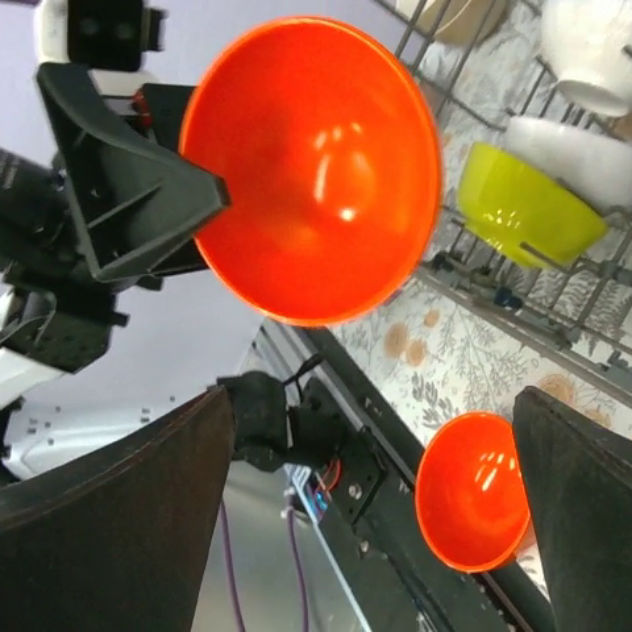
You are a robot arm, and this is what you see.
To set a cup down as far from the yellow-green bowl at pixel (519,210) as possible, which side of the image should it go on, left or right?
left

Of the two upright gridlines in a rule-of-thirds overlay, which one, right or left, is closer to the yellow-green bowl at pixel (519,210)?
right

